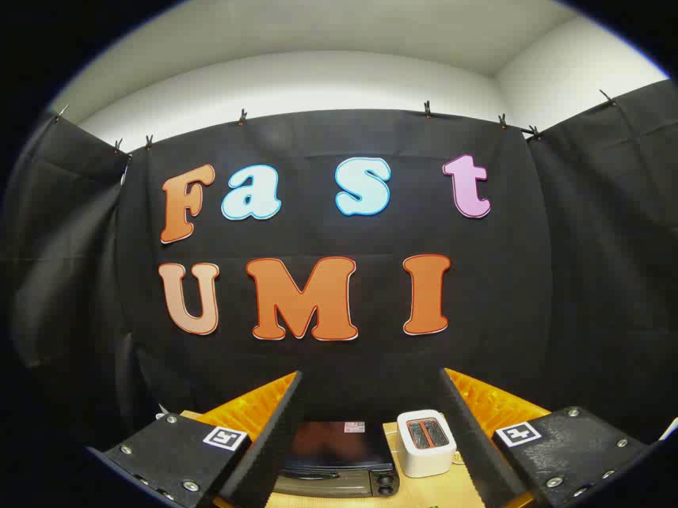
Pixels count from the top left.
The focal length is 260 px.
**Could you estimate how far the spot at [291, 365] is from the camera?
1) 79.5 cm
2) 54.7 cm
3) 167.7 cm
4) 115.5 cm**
1

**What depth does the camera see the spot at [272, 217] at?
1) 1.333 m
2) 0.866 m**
2

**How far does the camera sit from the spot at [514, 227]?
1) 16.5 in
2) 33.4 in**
2

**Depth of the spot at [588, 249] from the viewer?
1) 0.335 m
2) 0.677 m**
2

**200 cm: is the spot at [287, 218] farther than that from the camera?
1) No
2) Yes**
1

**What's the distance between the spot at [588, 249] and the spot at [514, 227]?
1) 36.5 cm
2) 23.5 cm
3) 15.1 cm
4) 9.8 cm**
1

